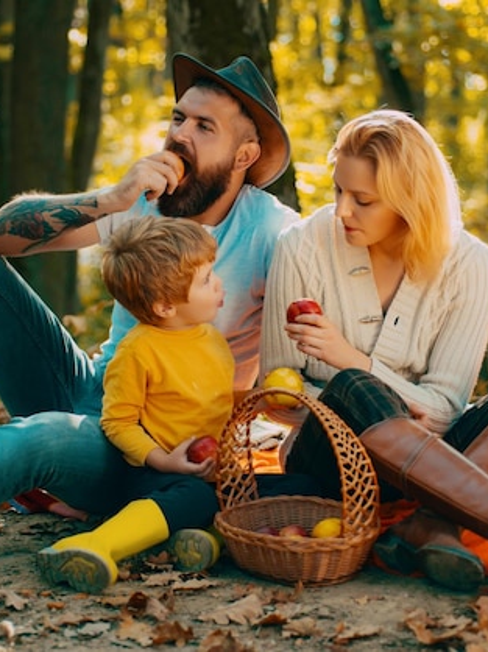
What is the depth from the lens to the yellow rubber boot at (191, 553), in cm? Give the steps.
Edge pixels: (167, 551), (221, 551)
Actual span across the line of sight ~ 18.1 cm
Span in the image = 221 - 167 = 54 px
Focal length ~ 1010 px
Depth = focal length * actual span / span in the image = 1010 * 18.1 / 54 = 338.5 cm
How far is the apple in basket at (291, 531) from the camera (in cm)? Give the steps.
Edge pixels: (278, 531), (308, 531)
Actual span across the line of sight ~ 10.1 cm
Span in the image = 308 - 278 = 30 px
Depth = focal length * actual span / span in the image = 1010 * 10.1 / 30 = 340.0 cm
